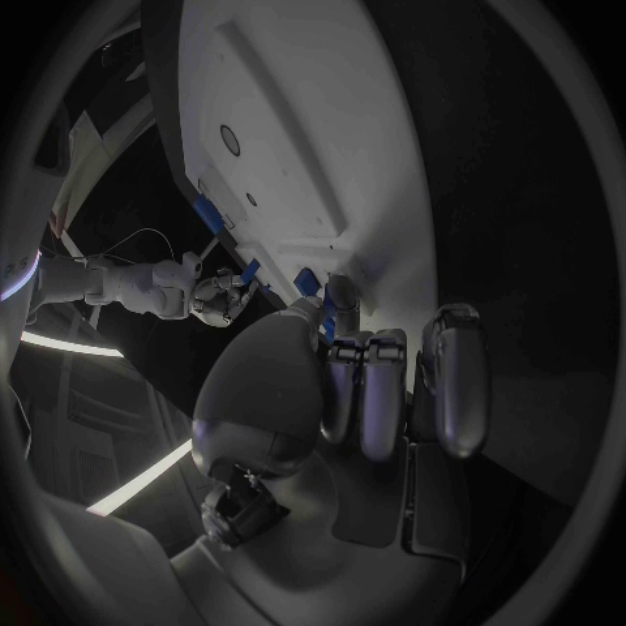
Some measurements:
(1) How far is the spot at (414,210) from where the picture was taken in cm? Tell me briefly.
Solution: About 6.7cm.
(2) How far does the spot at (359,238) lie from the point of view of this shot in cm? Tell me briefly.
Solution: About 10.5cm from the camera.
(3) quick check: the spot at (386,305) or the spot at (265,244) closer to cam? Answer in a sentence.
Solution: That would be the spot at (386,305).
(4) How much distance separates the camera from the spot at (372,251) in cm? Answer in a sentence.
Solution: The camera is 10.5cm from the spot at (372,251).
